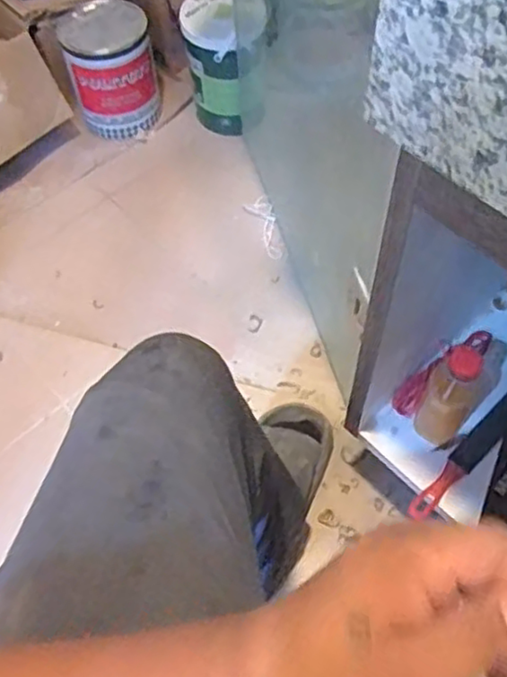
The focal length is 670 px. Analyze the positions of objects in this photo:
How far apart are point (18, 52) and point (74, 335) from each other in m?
0.54

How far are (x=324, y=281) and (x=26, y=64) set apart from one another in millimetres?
682

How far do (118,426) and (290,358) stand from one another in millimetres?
635

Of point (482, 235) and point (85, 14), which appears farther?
point (85, 14)

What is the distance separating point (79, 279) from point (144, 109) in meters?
0.38

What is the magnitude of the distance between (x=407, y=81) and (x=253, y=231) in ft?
2.79

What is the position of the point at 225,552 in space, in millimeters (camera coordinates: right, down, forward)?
(-17, 131, 418)

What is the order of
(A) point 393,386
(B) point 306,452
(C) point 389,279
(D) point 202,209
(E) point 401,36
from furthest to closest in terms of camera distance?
1. (D) point 202,209
2. (B) point 306,452
3. (A) point 393,386
4. (C) point 389,279
5. (E) point 401,36

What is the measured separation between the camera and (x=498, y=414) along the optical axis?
0.81 meters

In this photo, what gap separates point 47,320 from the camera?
112.5 centimetres

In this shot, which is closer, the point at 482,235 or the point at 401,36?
the point at 401,36

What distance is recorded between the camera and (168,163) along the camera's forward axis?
1.24m

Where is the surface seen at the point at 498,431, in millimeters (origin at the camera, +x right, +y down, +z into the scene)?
(288, 108, 797)

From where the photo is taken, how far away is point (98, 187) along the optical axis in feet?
4.11

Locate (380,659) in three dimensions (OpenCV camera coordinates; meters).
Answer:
(0.045, 0.113, 0.244)

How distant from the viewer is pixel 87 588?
394mm

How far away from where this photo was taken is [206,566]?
409 mm

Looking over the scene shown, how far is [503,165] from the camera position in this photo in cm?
32.5

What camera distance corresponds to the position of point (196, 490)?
424 millimetres

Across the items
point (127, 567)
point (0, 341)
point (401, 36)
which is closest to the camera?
point (401, 36)

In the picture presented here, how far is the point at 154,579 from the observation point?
399mm

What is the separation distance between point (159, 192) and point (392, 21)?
3.064ft

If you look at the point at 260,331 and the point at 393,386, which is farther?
the point at 260,331
